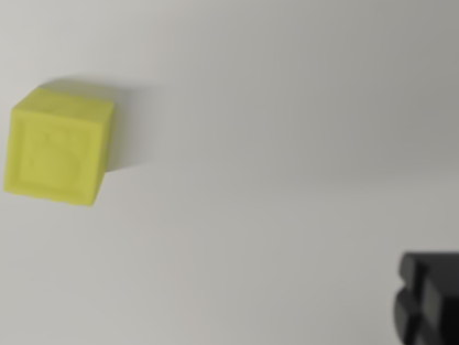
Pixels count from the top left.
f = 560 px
To grasp the small yellow plastic cube @ <58, 147>, what opening width is needed?
Just about 58 mm.

Let me know the depth of the small yellow plastic cube @ <58, 147>.
Close to 331 mm.

